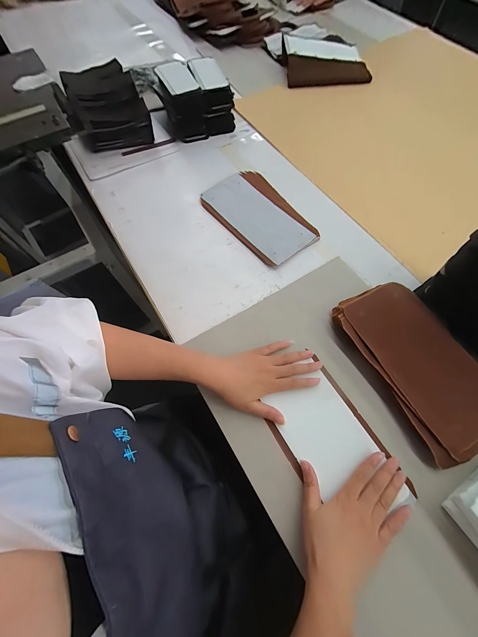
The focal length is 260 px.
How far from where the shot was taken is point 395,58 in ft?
2.571

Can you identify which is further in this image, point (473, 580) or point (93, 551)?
point (473, 580)

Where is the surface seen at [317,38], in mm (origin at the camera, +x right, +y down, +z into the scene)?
(257, -899, 837)

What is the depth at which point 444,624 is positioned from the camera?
0.277 meters

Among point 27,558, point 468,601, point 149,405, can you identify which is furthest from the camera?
point 149,405

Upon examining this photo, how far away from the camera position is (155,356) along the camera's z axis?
0.368 meters

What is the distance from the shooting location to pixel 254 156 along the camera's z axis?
0.634m

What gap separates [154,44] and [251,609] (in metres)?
1.518

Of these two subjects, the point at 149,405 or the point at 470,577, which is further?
the point at 149,405

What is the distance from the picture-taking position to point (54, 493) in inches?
7.66

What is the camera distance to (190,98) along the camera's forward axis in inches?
24.16

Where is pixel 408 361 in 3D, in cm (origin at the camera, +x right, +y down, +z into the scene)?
(25.5, 6.5, 37.7)

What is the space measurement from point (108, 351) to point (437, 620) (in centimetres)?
50.7

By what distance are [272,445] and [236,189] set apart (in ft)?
1.735

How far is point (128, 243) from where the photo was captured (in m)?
0.545

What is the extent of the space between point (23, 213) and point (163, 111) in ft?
4.568

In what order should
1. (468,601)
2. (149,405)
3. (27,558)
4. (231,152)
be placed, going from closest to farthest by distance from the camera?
(27,558) → (468,601) → (149,405) → (231,152)

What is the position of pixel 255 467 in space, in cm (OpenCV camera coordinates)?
(2.5, 21.8, 37.4)

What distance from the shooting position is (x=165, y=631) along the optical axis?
0.202m

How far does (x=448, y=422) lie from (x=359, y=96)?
0.932 meters

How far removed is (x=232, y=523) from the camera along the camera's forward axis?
15.25 inches

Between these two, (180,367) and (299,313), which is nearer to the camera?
(180,367)

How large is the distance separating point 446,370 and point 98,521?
438 millimetres
